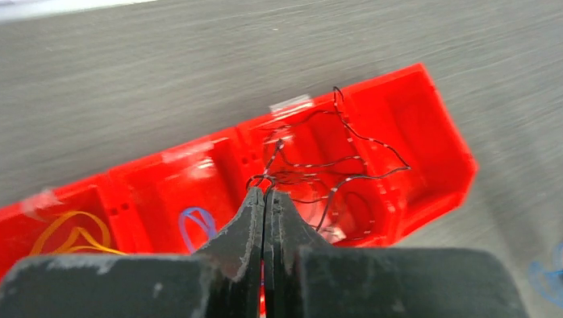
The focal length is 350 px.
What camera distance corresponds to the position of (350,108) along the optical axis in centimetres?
37.1

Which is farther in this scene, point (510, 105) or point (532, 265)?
point (510, 105)

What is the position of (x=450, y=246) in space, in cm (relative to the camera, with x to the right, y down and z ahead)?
(21.9, 11.4, 45.5)

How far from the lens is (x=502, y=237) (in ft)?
1.574

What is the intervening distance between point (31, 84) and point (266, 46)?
0.272 metres

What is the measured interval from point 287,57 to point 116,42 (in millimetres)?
209

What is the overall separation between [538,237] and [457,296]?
23.16 inches

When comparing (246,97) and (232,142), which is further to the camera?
(246,97)

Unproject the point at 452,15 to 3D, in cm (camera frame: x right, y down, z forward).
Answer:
(27.4, -23.1, 55.6)

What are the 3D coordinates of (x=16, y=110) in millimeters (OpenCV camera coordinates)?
(-277, -51, 356)

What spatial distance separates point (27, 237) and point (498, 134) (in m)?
0.606

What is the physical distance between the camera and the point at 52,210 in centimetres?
28.6

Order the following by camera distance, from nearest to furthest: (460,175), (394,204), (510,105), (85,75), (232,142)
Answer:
1. (232,142)
2. (394,204)
3. (85,75)
4. (460,175)
5. (510,105)

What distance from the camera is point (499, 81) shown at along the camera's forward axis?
549mm

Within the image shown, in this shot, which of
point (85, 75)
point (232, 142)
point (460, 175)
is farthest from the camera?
point (460, 175)

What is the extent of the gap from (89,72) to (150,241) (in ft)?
0.663

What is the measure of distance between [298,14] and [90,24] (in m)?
0.263

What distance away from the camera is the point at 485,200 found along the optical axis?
0.488 meters

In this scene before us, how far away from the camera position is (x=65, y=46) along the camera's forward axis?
0.386 metres

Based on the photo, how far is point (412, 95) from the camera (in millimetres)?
432

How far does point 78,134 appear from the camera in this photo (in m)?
0.367

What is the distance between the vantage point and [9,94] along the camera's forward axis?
0.358 m

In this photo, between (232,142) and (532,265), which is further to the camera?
(532,265)
